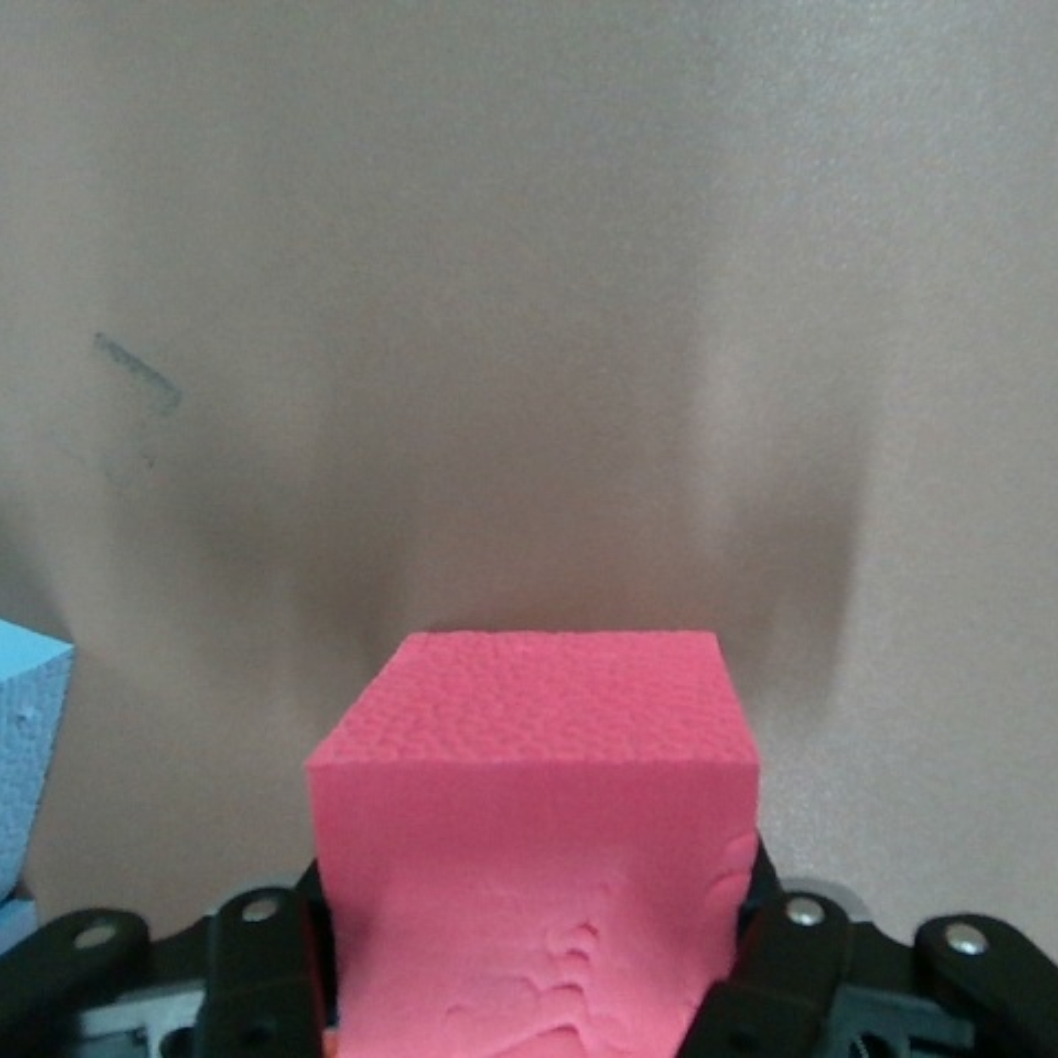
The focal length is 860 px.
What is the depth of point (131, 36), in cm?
15.4
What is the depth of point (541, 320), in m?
0.160
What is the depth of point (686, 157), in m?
0.153
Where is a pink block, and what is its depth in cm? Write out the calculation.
Position in the image: (534, 799)
Opposite edges: (318, 845), (754, 845)
Apparent size = 754 − 318 = 436 px
Actual size ≈ 5.7 cm
Distance = focal length × actual size / apparent size = 860 × 5.7 / 436 = 11.2 cm
